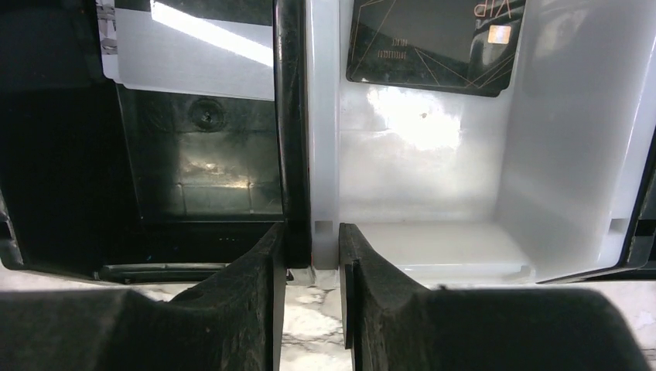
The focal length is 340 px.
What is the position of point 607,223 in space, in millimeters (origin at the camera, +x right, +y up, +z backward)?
(116, -15, -139)

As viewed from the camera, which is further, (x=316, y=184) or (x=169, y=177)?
(x=169, y=177)

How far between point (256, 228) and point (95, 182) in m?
0.087

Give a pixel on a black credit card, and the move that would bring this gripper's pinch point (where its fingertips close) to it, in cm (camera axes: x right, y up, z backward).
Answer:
(433,42), offset (6.3, 9.7, -3.2)

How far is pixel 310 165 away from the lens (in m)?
0.123

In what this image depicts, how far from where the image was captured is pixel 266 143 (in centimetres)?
20.0

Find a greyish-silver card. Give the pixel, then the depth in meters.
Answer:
(189, 46), 0.180 meters

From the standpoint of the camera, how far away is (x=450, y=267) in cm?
17.2

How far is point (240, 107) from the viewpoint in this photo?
0.193m

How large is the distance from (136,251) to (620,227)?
0.231m

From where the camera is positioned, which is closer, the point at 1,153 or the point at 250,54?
the point at 1,153

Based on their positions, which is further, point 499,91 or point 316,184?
point 499,91

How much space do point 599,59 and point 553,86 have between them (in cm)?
2.4

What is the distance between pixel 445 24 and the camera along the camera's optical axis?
18.0cm

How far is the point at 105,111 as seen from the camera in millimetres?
183

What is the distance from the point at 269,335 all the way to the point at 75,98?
156 mm

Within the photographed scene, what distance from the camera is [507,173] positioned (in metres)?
0.204

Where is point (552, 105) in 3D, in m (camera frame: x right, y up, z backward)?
(0.112, 0.042, -0.168)

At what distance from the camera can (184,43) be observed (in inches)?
7.07
